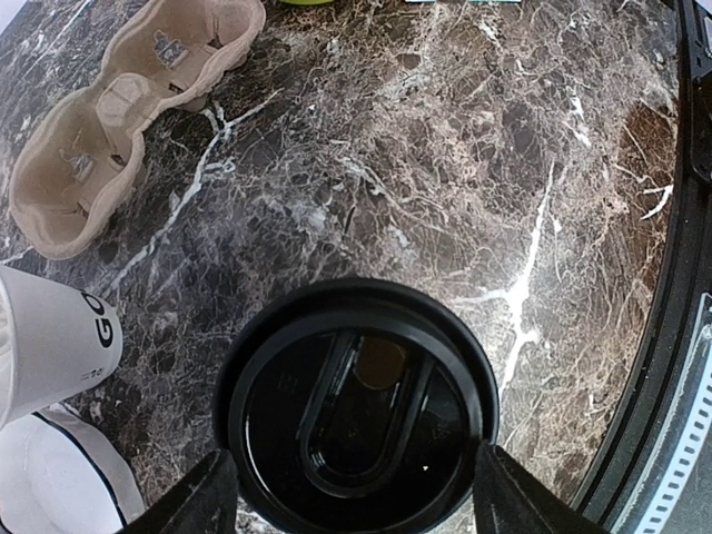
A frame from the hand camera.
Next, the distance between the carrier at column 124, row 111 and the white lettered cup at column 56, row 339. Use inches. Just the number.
5.4

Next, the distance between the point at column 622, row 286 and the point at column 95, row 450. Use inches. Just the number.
14.4

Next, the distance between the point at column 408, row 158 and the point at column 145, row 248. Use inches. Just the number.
7.1

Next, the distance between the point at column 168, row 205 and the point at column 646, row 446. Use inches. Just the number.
15.4

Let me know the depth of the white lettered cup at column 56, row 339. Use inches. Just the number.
5.6

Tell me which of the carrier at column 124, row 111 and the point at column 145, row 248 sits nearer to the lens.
carrier at column 124, row 111

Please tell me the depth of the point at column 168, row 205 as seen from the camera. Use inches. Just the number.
9.0

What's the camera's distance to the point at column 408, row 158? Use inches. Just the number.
9.1

